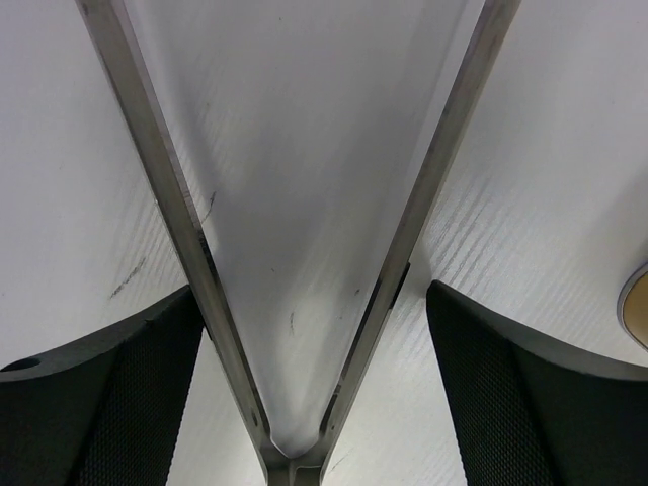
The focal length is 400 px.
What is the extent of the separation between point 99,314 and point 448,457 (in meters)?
0.17

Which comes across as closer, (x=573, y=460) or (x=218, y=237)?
(x=573, y=460)

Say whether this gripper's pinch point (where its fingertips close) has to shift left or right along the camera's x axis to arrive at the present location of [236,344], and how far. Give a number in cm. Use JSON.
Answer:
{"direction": "left", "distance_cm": 3.3}

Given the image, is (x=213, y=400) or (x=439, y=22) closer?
(x=439, y=22)

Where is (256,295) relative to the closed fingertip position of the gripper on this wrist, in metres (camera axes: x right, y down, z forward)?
(-0.023, 0.001, 0.004)

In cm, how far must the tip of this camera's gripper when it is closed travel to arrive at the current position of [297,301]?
0.9

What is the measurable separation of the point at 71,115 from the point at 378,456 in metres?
0.19

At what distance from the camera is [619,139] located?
0.13m

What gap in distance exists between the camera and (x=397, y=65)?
123 mm

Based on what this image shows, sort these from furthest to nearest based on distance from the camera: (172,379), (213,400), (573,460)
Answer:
(213,400), (172,379), (573,460)

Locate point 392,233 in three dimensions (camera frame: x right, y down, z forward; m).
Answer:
(0.024, -0.004, 0.144)

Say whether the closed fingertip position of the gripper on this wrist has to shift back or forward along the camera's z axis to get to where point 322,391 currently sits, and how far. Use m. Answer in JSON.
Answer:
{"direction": "forward", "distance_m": 0.021}

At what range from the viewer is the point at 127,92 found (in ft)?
0.41

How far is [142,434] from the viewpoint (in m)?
0.10

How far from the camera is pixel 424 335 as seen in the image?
16.0cm

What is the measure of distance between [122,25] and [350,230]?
9.7 cm

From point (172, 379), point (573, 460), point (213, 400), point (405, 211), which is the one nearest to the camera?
point (573, 460)

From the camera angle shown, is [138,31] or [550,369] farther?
[138,31]

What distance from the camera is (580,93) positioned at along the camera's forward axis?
0.414ft

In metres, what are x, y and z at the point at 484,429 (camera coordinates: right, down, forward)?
(0.041, 0.047, 0.101)

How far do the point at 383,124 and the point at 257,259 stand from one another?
6.5 cm

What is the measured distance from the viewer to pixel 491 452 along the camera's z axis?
97 mm

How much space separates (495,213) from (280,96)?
0.276 feet

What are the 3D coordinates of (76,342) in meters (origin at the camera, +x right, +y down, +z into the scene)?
(-0.057, 0.022, 0.090)

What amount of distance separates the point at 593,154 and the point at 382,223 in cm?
7.5

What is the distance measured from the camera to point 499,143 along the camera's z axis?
132 millimetres

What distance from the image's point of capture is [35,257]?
0.483 feet
